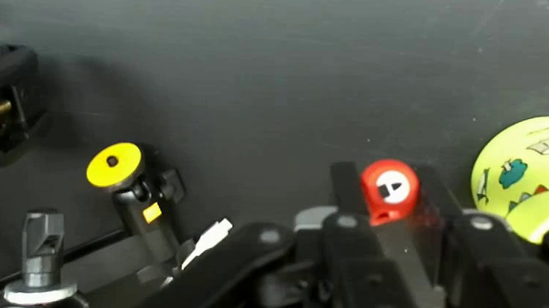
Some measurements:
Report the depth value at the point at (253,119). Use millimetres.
Somewhere near 342 millimetres.
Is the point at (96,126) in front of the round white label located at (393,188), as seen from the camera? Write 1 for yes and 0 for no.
0
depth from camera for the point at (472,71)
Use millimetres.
I'd estimate 314 millimetres.
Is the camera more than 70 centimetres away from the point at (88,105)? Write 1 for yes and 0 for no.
0
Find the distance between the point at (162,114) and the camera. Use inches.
About 13.7 inches.
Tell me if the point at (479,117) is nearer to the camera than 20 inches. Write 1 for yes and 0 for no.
1
